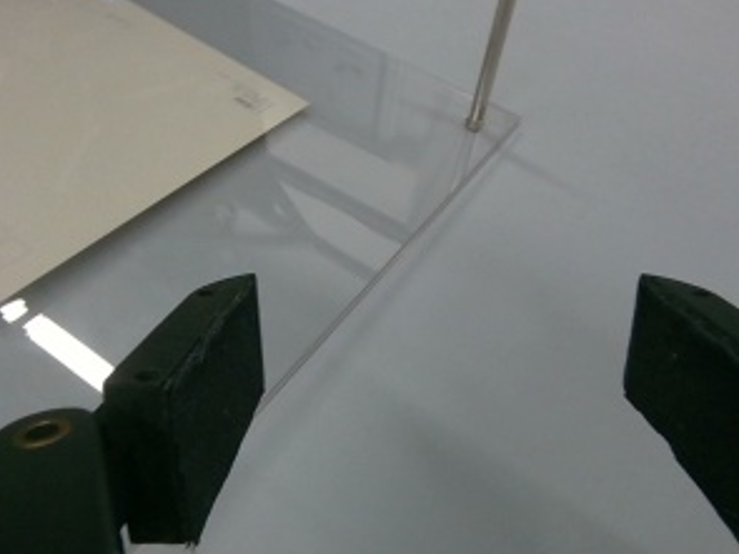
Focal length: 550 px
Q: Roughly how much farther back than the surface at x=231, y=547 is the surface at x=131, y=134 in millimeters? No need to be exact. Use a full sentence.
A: Seen from the camera, the surface at x=131, y=134 lies further off than the surface at x=231, y=547 by about 79 mm.
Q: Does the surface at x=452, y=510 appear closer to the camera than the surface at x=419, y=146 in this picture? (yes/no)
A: Yes
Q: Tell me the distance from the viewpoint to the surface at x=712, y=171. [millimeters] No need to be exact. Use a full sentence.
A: The surface at x=712, y=171 has a depth from the camera of 220 mm.
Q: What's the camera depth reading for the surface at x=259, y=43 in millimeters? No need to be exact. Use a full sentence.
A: Along the camera's viewing axis, the surface at x=259, y=43 is 249 mm out.
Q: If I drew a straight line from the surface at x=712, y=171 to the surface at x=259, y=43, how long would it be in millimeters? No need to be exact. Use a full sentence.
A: The 3D distance between the surface at x=712, y=171 and the surface at x=259, y=43 comes to 206 mm.
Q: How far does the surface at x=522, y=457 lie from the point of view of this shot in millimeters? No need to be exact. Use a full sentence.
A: The estimated depth of the surface at x=522, y=457 from the camera is 145 mm.
